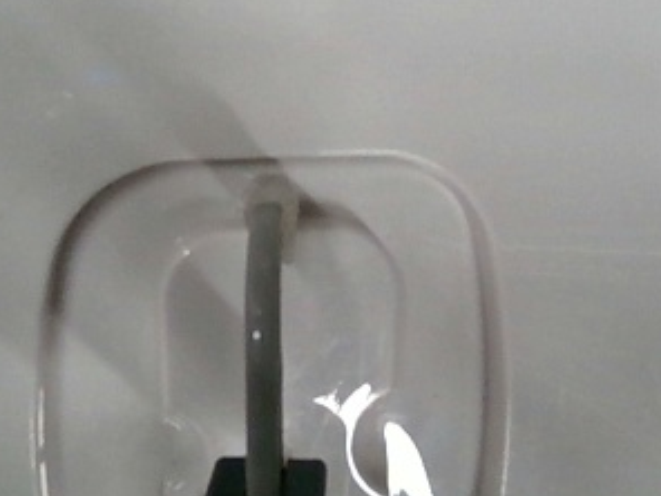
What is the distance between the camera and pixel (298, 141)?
~171 millimeters
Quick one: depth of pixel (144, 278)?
~172 millimeters
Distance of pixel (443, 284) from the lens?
~185 millimeters
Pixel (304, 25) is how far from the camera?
~164 millimeters
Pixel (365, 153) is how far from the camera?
~174 millimeters
